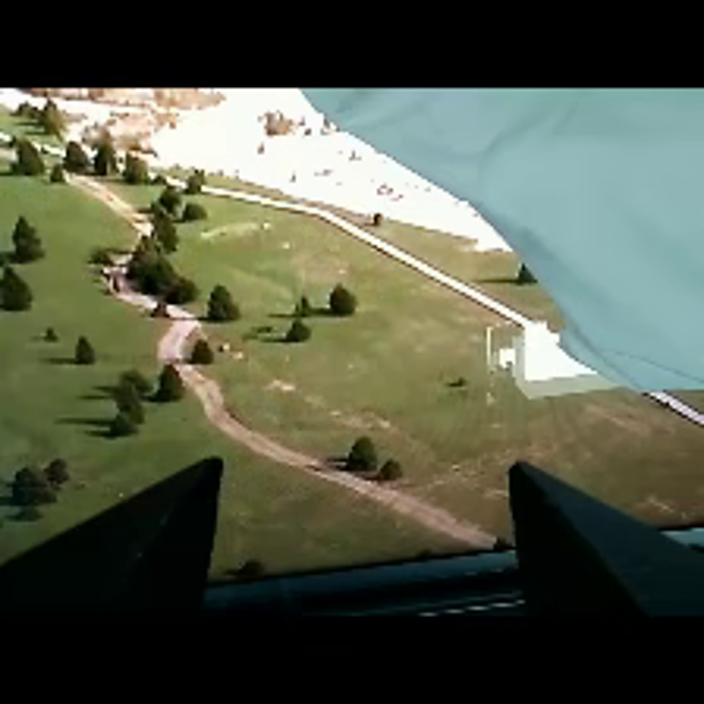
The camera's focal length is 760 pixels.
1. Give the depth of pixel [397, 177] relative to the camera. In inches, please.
13.0
